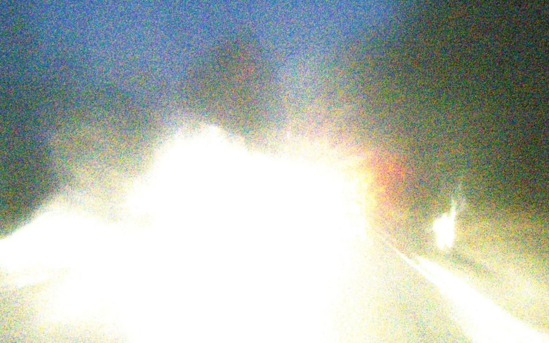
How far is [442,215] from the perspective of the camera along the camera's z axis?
1890 cm

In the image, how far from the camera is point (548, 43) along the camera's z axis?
23.4 meters

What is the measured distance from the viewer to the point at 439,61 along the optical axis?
31837 millimetres

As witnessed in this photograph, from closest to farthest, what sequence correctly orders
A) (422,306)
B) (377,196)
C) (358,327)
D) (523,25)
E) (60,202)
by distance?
(358,327), (422,306), (60,202), (523,25), (377,196)

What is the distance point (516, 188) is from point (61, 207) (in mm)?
19607

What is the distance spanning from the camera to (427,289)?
11.1 m

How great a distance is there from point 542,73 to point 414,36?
11815 mm

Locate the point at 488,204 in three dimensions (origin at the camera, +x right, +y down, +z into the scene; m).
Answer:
(9.77, 1.43, 33.49)

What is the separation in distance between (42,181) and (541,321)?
11688mm

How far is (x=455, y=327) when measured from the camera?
8258 mm

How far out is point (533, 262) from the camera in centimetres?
1543

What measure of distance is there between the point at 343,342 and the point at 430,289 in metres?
4.61

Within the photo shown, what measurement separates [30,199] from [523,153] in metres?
17.2

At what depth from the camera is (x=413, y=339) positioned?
7.57 meters

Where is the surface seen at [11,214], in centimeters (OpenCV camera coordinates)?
(-550, 86, 1635)

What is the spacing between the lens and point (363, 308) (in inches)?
383

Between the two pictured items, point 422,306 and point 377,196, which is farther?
point 377,196

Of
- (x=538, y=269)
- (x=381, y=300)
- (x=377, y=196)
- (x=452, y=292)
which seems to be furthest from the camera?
(x=377, y=196)

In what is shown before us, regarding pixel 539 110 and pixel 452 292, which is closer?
pixel 452 292

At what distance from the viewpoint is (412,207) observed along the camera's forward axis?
19.1 metres

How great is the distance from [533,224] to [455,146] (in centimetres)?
1553

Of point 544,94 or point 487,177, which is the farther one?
point 487,177

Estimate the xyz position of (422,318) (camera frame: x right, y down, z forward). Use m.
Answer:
(1.79, 1.70, 8.90)
